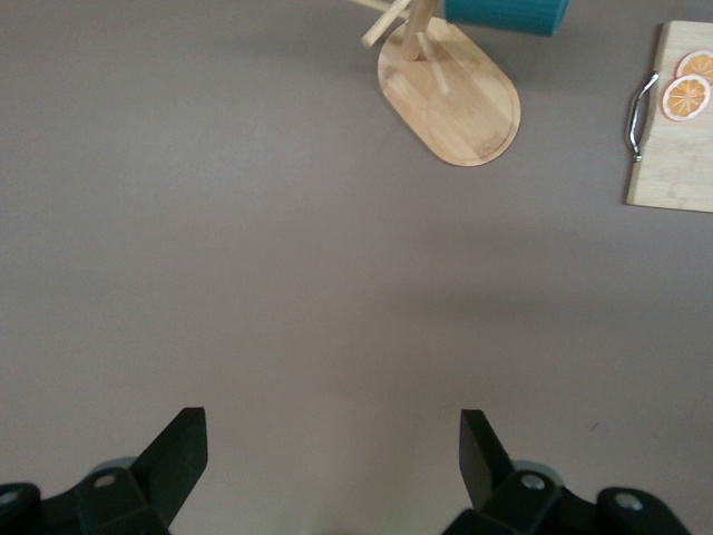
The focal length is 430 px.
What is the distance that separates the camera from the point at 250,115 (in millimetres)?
608

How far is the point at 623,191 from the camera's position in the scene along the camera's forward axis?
61.4 cm

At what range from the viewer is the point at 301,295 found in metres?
0.655

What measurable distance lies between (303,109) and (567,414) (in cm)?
61.4

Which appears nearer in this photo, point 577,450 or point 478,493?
point 478,493

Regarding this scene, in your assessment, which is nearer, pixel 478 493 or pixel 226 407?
pixel 478 493

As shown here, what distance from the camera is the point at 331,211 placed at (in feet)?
2.068

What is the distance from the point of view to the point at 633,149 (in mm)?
599

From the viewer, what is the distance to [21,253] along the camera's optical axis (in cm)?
65.4

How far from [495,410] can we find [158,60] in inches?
28.28

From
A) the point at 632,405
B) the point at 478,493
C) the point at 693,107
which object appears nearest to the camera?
the point at 478,493

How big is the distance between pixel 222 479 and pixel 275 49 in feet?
2.218

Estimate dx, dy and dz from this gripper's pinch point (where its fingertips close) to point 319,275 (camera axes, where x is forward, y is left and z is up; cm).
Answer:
(48.4, 5.1, 5.7)

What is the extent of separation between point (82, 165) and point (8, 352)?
0.330m

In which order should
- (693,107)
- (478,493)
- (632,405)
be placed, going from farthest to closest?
1. (632,405)
2. (693,107)
3. (478,493)

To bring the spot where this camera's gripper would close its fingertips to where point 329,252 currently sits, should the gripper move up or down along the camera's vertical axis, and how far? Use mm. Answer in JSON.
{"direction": "up", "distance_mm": 91}

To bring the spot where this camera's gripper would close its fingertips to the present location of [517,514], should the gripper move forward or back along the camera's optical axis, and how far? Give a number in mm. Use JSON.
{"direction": "back", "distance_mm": 71}

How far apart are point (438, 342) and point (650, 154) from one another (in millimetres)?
396

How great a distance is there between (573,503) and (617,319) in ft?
2.104

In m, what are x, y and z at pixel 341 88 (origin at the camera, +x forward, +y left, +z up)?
(0.598, 0.026, 0.255)

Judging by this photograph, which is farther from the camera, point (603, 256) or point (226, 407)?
point (226, 407)

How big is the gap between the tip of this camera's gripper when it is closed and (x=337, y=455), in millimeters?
590

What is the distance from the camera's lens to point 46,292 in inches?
26.15

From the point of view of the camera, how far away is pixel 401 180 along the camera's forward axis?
24.38 inches

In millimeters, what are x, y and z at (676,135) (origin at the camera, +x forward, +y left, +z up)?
(584, -432, 186)

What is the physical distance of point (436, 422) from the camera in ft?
2.257

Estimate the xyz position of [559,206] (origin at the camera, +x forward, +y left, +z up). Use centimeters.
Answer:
(62.0, -28.8, 9.4)
